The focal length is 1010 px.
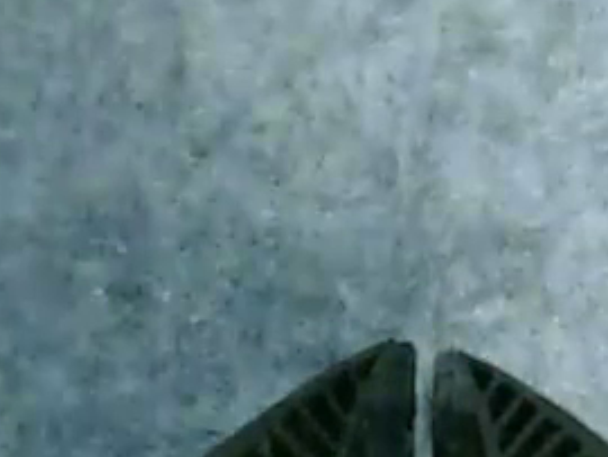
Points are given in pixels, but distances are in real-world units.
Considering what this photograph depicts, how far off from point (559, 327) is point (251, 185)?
0.045 metres

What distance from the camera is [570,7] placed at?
0.440 ft

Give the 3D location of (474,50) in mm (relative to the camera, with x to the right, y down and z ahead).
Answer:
(23, -24, 136)

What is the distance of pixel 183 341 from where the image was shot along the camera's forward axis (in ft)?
0.458

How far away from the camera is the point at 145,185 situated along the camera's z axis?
0.467ft

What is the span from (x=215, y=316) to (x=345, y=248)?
0.063 feet

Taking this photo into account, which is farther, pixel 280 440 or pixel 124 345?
pixel 124 345

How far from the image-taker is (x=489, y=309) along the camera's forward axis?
13.2cm

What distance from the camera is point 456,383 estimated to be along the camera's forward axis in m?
0.116

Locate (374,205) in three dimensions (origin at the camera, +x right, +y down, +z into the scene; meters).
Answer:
(0.009, -0.003, 0.136)

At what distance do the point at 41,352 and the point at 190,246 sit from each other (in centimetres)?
2.3

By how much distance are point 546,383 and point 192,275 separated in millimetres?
49

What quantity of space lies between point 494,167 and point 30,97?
0.208ft

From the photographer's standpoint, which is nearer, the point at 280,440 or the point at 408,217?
the point at 280,440

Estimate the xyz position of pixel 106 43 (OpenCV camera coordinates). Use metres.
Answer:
(-0.026, -0.025, 0.145)

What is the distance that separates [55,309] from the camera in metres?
0.143

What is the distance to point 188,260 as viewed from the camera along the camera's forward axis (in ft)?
0.461

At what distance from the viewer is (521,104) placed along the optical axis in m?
0.134

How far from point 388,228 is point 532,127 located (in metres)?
0.024

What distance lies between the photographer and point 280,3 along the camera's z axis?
0.142 metres

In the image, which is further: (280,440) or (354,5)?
(354,5)
